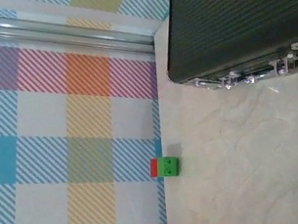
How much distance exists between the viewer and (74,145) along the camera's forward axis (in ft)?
2.426

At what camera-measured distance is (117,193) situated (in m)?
0.732

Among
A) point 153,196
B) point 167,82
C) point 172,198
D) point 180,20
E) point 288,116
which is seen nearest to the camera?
point 288,116

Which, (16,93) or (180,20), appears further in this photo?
(16,93)

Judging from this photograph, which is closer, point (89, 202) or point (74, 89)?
point (89, 202)

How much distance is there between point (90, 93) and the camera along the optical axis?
78.3 centimetres

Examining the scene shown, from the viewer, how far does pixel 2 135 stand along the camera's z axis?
707 mm

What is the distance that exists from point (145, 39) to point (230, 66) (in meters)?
0.486

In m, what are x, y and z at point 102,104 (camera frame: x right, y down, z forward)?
(-0.092, -0.014, 0.784)

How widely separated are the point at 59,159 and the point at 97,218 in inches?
5.09

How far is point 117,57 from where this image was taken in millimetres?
828

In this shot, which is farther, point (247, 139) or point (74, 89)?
point (74, 89)

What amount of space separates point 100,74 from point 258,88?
44.4cm

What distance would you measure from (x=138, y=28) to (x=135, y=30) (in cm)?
1.1

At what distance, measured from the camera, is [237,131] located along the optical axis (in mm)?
456

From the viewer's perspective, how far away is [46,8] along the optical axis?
0.729m

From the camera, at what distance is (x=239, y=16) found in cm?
33.3

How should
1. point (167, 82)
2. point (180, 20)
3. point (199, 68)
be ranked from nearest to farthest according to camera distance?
point (199, 68) < point (180, 20) < point (167, 82)

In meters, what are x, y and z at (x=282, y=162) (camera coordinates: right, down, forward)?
(0.133, 0.051, 0.371)

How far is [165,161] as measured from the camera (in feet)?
1.995

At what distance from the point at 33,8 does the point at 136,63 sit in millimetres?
226

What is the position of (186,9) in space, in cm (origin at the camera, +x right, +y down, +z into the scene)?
(4.3, -11.7, 44.9)

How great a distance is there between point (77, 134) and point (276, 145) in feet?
1.484
